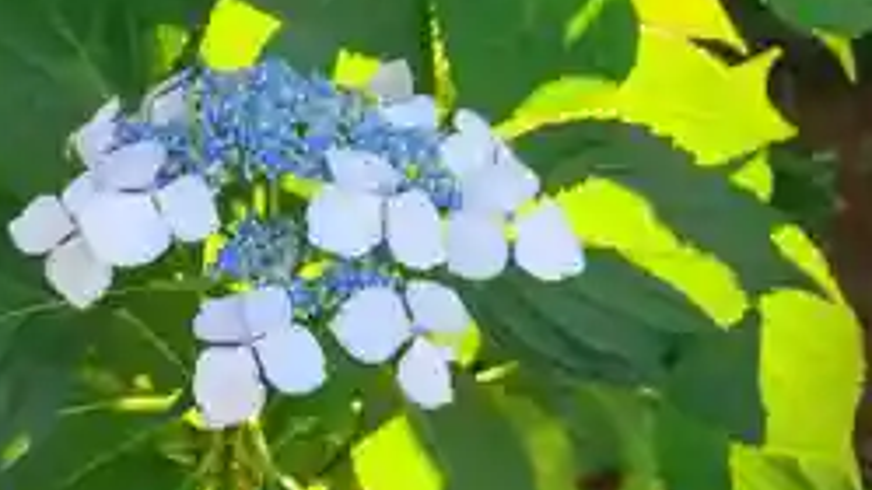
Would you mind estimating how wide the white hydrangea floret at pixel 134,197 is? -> 3.8 centimetres.
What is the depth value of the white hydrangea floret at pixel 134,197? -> 92.9 centimetres.
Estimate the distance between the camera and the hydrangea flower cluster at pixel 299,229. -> 94.3 centimetres.
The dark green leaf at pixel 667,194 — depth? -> 101.3 centimetres.
